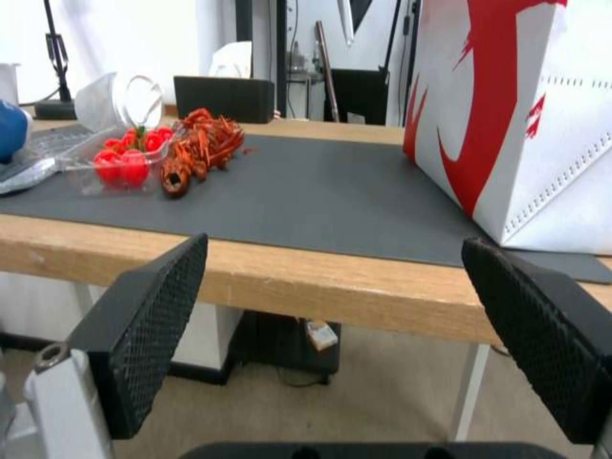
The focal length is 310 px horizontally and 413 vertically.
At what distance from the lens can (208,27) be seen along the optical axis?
0.86 m

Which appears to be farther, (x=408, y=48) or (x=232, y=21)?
(x=408, y=48)

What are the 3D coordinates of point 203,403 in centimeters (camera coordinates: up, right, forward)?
(-44.0, -34.9, 104.3)

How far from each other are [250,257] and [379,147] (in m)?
0.39

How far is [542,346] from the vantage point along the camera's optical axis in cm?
8.0

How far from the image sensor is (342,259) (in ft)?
0.74

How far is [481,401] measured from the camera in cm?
109.6

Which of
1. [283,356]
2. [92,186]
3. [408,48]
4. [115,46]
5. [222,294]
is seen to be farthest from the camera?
[408,48]

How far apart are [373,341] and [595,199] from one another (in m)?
1.16

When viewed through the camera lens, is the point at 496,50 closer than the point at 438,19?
Yes

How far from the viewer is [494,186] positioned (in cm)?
24.4

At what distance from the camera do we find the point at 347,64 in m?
2.68

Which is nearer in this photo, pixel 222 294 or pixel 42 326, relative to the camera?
pixel 222 294

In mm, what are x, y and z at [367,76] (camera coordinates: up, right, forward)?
(948, 505, 2548)

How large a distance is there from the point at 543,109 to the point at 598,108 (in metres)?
0.04

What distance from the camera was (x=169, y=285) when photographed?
9.2cm

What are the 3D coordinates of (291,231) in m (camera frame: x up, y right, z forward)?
(-0.001, -0.012, 0.261)

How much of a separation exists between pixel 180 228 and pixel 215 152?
189mm

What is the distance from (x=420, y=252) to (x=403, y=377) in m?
1.06

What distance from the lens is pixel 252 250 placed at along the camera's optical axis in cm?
23.4

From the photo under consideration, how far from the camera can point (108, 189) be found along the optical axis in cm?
31.2

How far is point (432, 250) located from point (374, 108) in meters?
2.50

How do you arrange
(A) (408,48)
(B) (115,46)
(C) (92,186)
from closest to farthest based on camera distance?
(C) (92,186)
(B) (115,46)
(A) (408,48)
